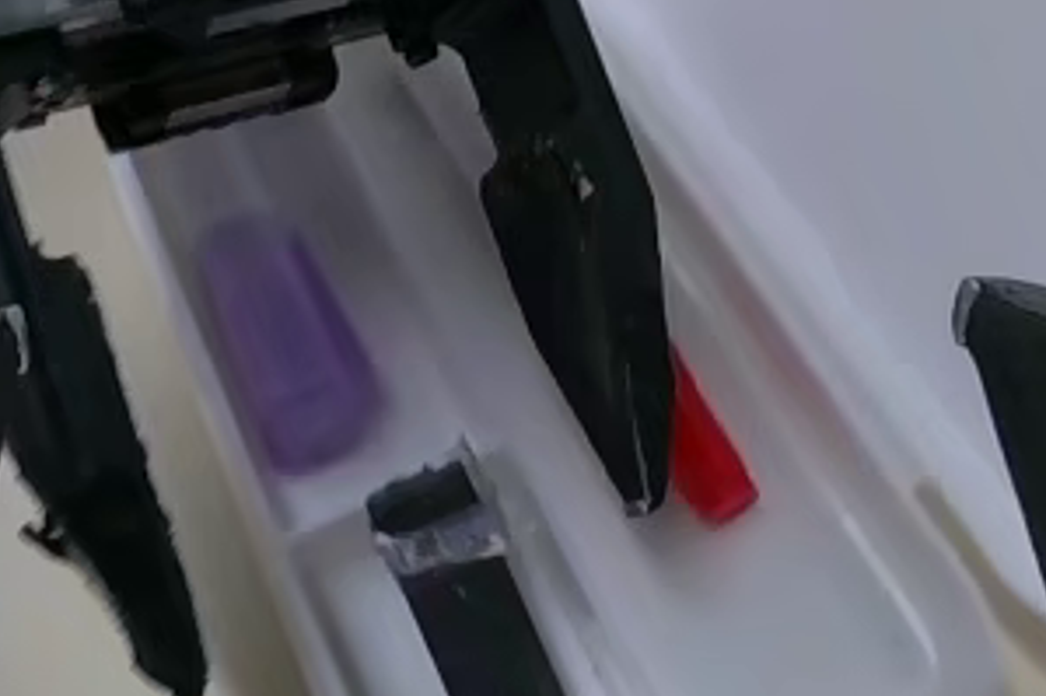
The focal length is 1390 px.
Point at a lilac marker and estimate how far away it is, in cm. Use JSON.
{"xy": [299, 372], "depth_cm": 22.4}
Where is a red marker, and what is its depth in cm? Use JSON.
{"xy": [711, 477], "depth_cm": 20.4}
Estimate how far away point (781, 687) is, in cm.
19.2
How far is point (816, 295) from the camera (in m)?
0.222
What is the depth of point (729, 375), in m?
0.220
